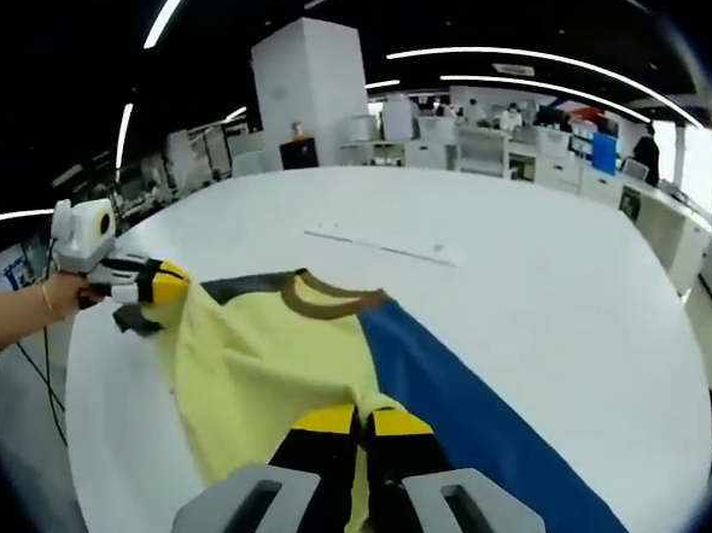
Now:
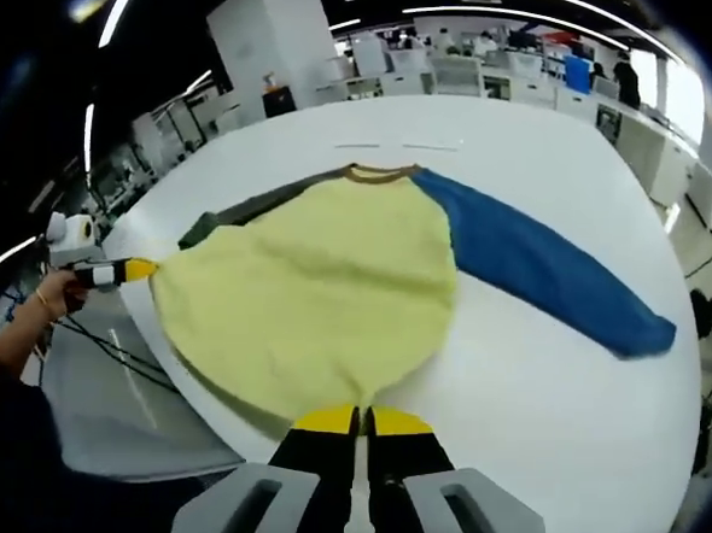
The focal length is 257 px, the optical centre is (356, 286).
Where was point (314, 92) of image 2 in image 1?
[338, 149]
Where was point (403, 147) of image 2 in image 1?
[381, 250]
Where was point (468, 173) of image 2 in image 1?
[459, 315]
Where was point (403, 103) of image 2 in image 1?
[417, 179]
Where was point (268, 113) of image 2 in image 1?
[285, 165]
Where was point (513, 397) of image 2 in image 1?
out of view
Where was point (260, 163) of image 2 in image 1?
[229, 230]
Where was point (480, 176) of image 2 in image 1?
[476, 326]
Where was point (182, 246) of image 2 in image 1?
[116, 317]
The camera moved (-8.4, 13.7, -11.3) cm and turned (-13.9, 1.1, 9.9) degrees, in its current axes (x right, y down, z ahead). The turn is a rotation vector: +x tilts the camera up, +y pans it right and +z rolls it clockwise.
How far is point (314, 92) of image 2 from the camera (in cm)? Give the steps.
Same point in image 1: (338, 149)
Lens distortion: too large to triangulate
Depth ≈ 229.0 cm
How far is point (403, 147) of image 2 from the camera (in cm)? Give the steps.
Same point in image 1: (381, 250)
Lens distortion: too large to triangulate
Depth ≈ 46.6 cm
